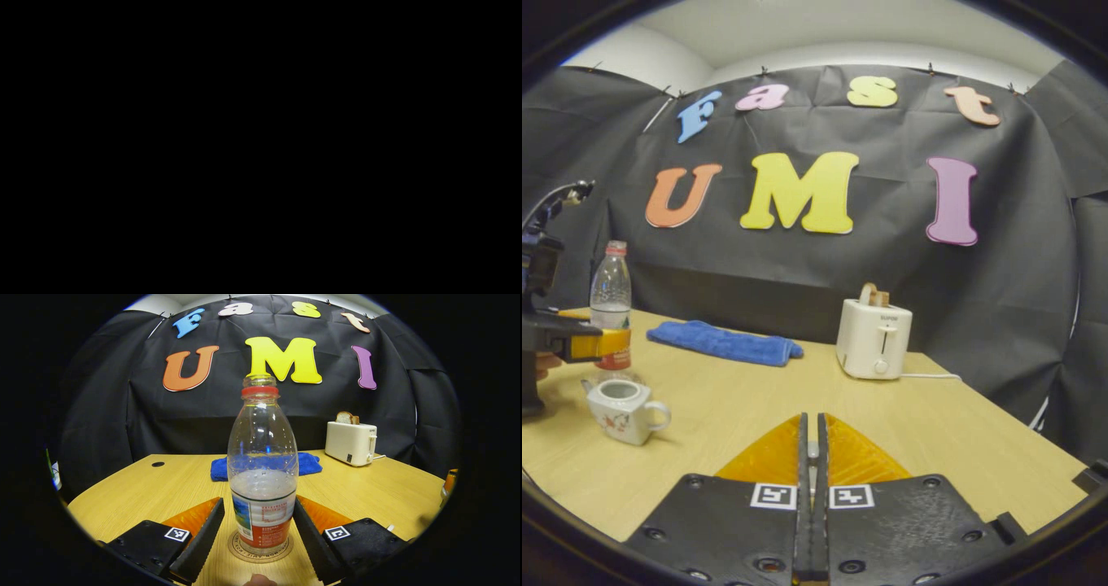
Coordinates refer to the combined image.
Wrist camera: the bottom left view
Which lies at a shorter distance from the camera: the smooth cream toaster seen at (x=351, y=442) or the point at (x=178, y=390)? smooth cream toaster seen at (x=351, y=442)
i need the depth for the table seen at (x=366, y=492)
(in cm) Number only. 23.3
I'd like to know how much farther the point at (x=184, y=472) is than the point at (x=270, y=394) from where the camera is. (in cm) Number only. 26.0
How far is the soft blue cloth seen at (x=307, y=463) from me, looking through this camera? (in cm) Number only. 41.0
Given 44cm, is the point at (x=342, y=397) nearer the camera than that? No
